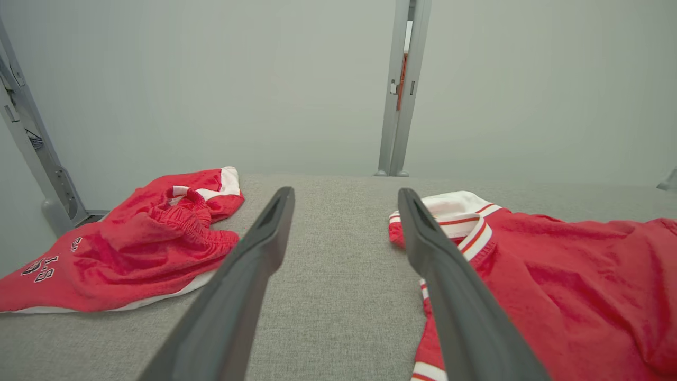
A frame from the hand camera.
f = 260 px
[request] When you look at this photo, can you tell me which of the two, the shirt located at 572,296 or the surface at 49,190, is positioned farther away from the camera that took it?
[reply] surface at 49,190
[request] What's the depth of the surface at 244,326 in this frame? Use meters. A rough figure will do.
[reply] 0.06
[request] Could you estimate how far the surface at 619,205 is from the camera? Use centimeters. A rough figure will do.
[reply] 40
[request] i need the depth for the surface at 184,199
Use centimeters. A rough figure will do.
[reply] 32
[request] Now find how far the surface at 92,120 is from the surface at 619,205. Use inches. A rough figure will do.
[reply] 47
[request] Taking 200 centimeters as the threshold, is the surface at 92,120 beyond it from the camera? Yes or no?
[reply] no
